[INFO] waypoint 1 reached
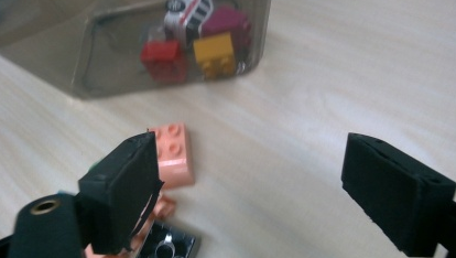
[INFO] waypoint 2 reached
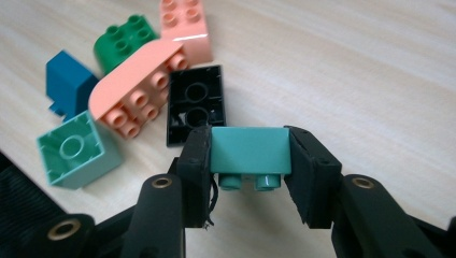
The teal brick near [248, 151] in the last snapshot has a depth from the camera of 0.089 m.
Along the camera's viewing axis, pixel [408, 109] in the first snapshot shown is 0.196 m out.
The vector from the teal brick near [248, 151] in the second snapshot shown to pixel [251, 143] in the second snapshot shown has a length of 0.003 m.
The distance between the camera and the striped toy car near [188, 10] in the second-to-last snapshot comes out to 0.211 m.
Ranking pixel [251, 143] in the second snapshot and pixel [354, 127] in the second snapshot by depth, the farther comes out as pixel [354, 127] in the second snapshot.
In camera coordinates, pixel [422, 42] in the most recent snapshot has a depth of 0.161 m.
